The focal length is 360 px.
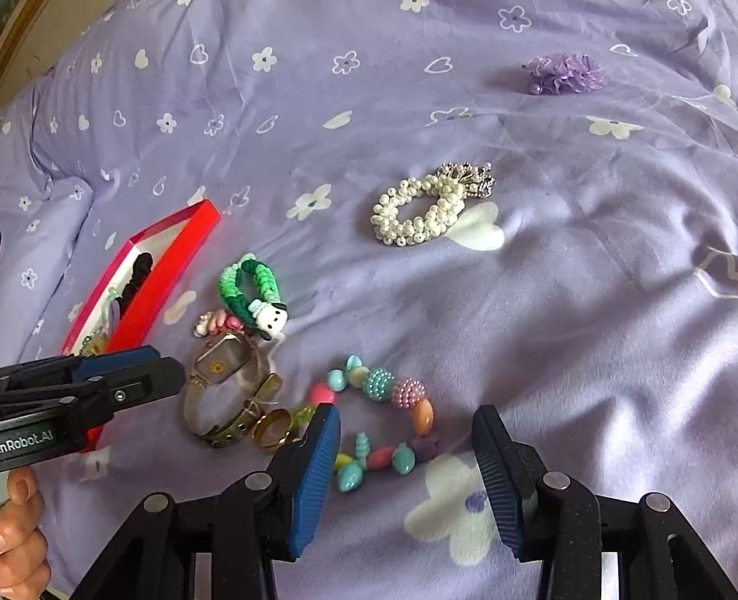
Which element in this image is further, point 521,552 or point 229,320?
point 229,320

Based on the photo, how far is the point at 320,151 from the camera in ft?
1.133

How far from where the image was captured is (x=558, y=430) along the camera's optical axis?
0.099 metres

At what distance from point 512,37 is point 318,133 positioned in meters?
0.289

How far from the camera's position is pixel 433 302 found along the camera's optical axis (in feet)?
0.563

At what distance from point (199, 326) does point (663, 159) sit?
1.105ft

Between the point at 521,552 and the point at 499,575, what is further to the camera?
the point at 499,575

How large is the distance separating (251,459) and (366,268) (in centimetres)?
12.2

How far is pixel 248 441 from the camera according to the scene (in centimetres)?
15.5

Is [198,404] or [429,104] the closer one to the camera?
[198,404]

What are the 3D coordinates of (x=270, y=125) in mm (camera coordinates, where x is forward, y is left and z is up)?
(456, 143, 247)

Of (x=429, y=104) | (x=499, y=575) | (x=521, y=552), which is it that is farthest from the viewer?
(x=429, y=104)

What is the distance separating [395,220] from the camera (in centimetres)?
21.7

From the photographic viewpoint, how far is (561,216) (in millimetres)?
178

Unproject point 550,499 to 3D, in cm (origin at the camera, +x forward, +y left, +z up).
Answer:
(6.5, -4.0, -4.5)

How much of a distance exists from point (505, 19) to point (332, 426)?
52.2cm

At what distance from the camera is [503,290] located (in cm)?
15.7

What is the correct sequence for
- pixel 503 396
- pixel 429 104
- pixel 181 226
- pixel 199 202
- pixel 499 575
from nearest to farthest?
pixel 499 575 < pixel 503 396 < pixel 429 104 < pixel 199 202 < pixel 181 226

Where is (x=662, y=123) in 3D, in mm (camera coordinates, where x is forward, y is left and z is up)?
(192, -232, 150)

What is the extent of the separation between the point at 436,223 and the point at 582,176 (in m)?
0.098

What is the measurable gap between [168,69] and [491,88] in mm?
565

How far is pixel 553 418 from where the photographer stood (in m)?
0.101

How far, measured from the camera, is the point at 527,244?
17.5 centimetres
